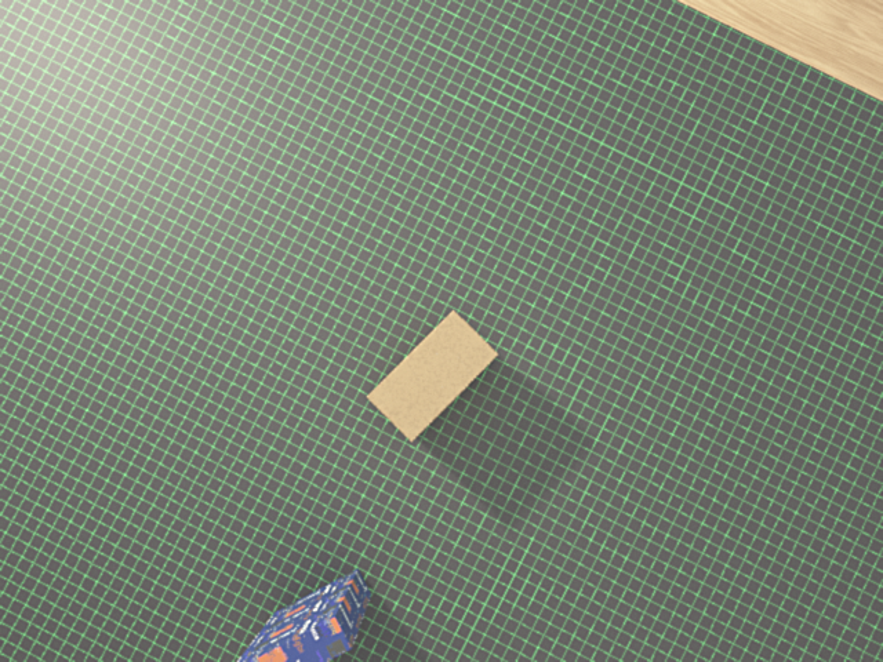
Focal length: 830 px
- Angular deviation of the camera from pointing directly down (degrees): 4 deg
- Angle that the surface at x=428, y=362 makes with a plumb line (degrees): 90 deg
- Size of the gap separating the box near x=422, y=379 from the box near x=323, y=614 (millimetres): 140 millimeters
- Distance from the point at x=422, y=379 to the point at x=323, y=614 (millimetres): 212 millimeters
